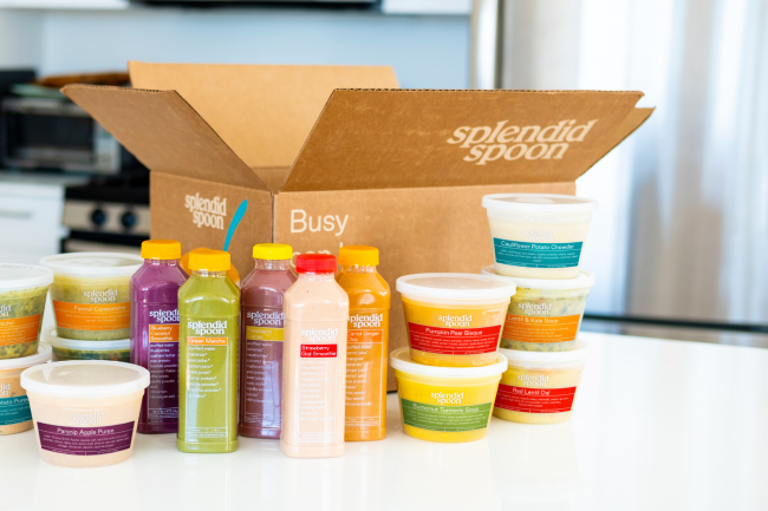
The green smoothie bottle @ x=208, y=355 is how far from the camera?
(A) 1.16 m
(B) 1.70 m

(A)

Not the pixel distance, the real one: how far is the pink smoothie bottle @ x=314, y=360 from the plastic container lid @ x=85, y=379?
(A) 0.21 m
(B) 0.13 m

(A)

will need to grip the green smoothie bottle @ x=208, y=355, how wide is it
Roughly is fine.

0.05 m

Can I get the width of the pink smoothie bottle @ x=314, y=360?
(A) 0.11 m
(B) 0.06 m

(B)

